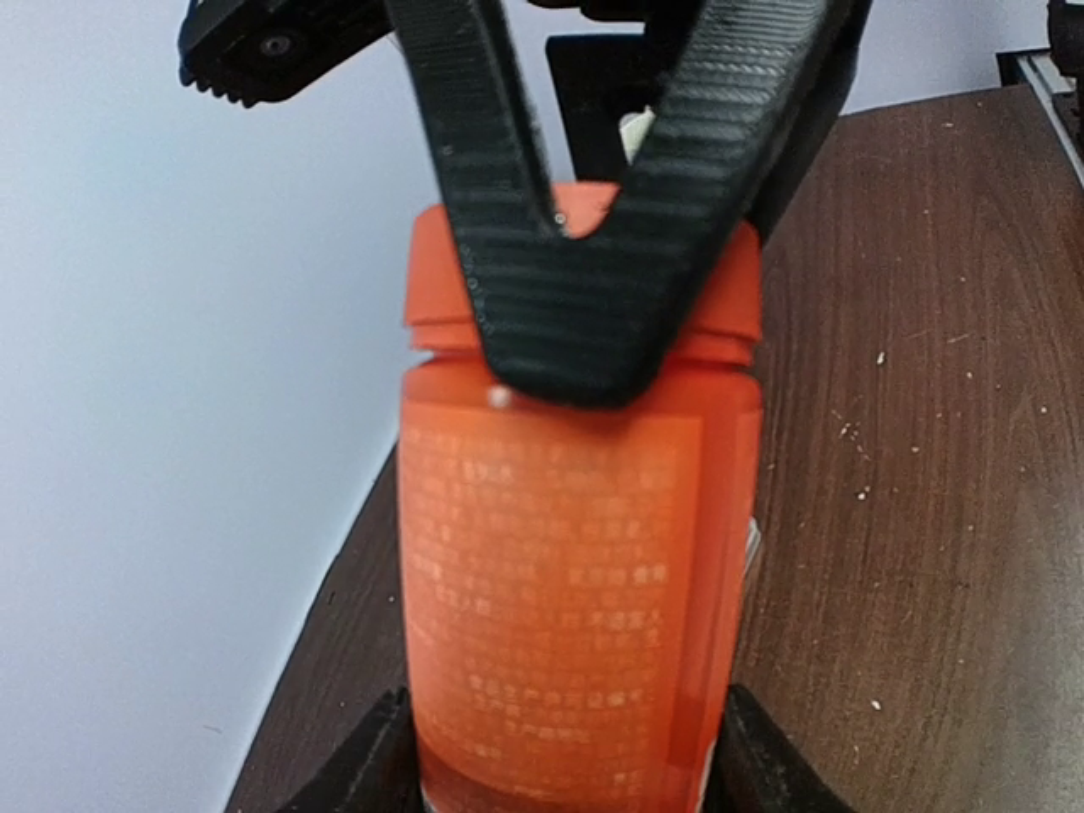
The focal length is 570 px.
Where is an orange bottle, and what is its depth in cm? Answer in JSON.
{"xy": [573, 541], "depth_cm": 6.3}
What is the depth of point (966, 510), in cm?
25.5
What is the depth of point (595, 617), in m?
0.06
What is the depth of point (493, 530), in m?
0.07
